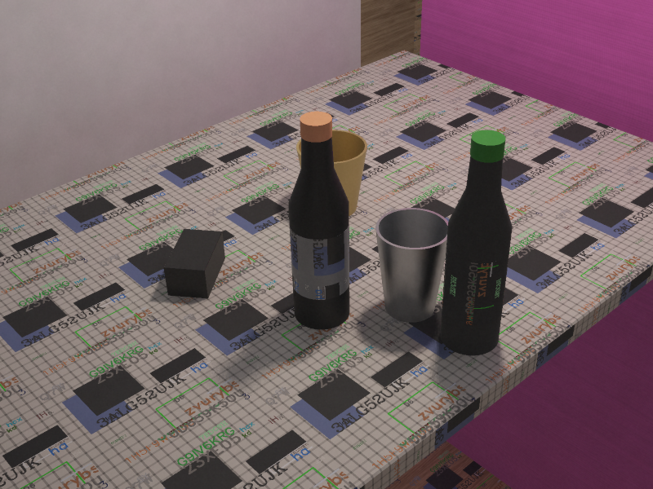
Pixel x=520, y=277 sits 97 cm from the camera.
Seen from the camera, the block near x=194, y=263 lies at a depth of 94 cm.
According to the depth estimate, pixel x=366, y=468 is 75 cm from the camera.
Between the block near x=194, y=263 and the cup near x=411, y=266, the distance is 24 cm.
